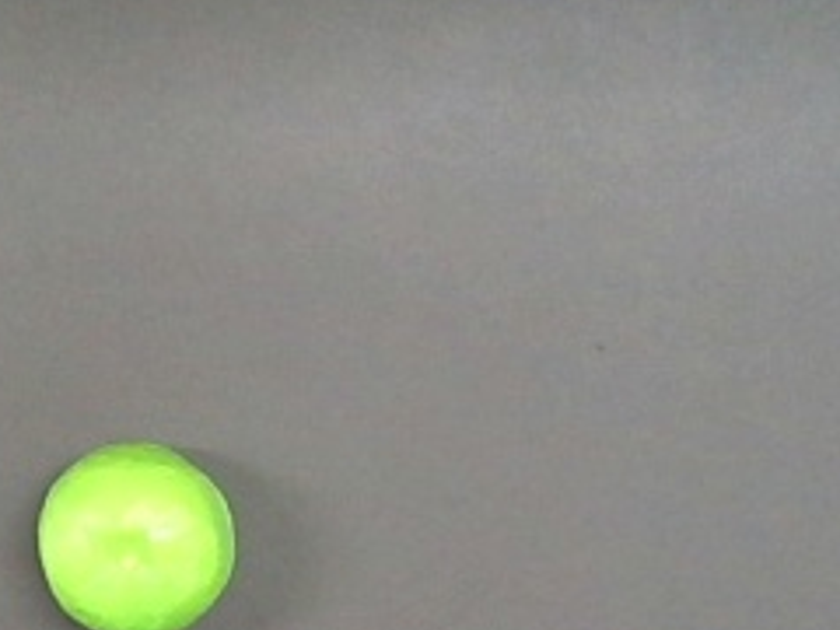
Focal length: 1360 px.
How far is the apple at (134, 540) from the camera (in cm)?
51.7
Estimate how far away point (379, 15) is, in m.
0.538
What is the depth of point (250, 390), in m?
0.566
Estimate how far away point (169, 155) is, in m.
0.549
